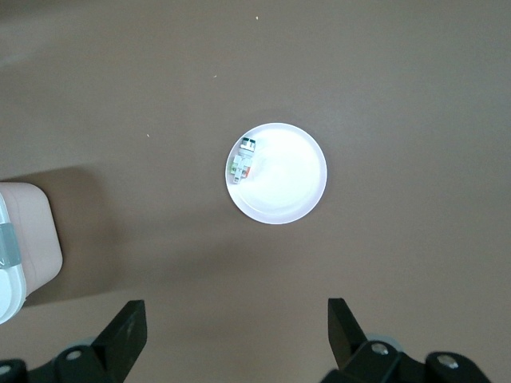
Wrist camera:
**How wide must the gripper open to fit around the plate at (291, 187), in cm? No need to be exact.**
Just about 18 cm.

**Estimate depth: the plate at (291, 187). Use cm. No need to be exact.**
It's roughly 58 cm from the lens.

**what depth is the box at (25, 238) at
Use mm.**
501 mm, roughly.

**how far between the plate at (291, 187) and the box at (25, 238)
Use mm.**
About 458 mm.

